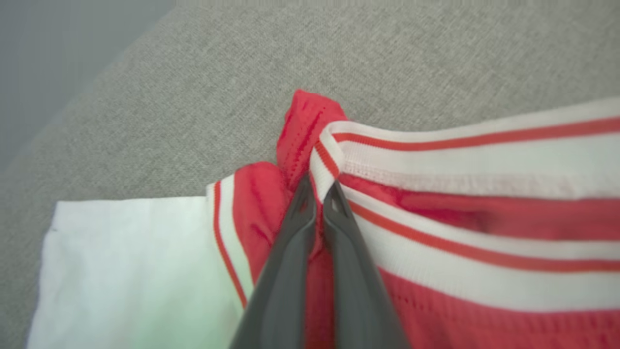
(1) What is the distance between the camera and the spot at (316, 157)?
Solution: Close to 9.5 cm.
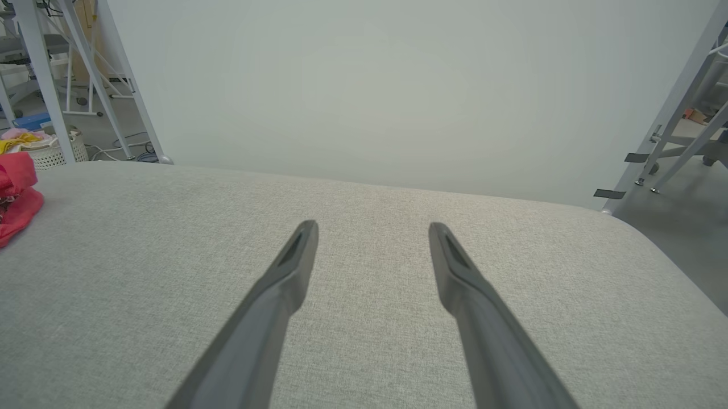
(2) What is the distance between the camera and the spot at (145, 356)?
Solution: Close to 21.8 cm.
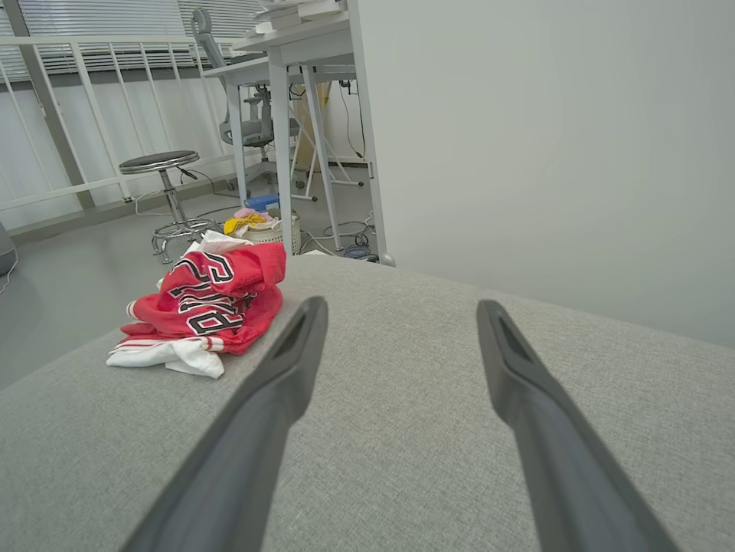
(3) What is the distance between the camera and the spot at (125, 191)?
Solution: Close to 271.8 cm.
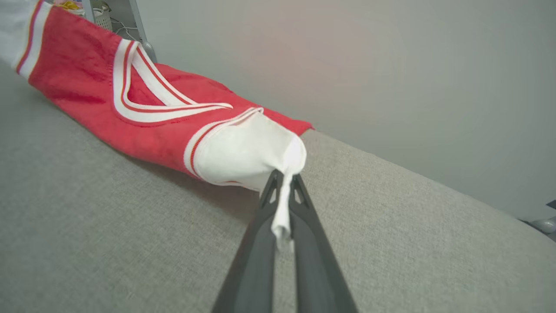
(4) What is the distance between the camera and the spot at (160, 119)?
Solution: Close to 21.5 cm.
